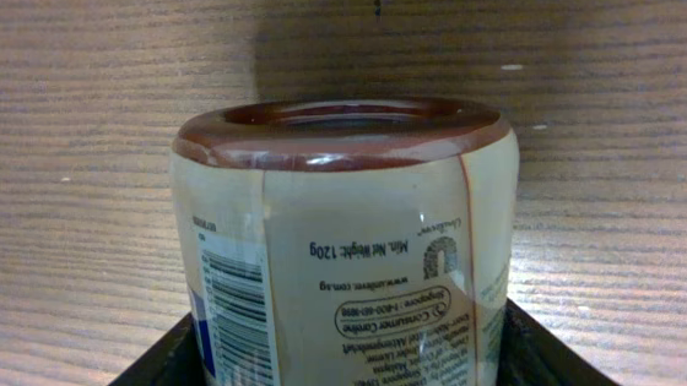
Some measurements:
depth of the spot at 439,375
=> 67 millimeters, roughly.
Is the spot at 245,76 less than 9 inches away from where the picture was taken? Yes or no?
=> Yes
